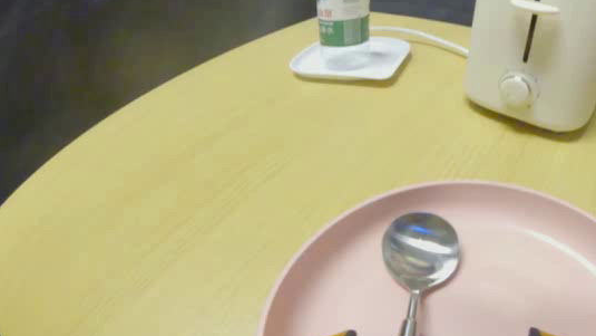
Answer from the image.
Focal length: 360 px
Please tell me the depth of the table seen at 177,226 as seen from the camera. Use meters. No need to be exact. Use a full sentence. The table seen at 177,226 has a depth from the camera of 0.28 m.
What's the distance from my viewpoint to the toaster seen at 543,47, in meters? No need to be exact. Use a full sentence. The distance between the lens and the toaster seen at 543,47 is 0.23 m.
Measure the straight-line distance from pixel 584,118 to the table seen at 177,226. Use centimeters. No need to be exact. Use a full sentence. The direct distance between pixel 584,118 and the table seen at 177,226 works out to 36 cm.
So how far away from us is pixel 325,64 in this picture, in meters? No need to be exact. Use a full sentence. Pixel 325,64 sits 0.45 m from the camera.
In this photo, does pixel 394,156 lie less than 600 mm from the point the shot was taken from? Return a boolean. True
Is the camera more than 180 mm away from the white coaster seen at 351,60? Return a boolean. True
